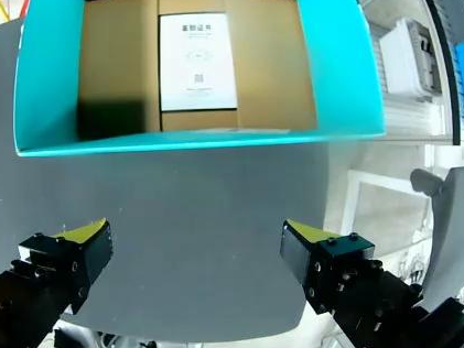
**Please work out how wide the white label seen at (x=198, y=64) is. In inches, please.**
It's about 4.5 in across.

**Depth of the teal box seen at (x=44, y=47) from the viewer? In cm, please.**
The camera is 23.5 cm from the teal box seen at (x=44, y=47).

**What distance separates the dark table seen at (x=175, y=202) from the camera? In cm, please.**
I'd estimate 34.9 cm.

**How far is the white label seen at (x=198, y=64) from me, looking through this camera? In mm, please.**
346 mm, roughly.

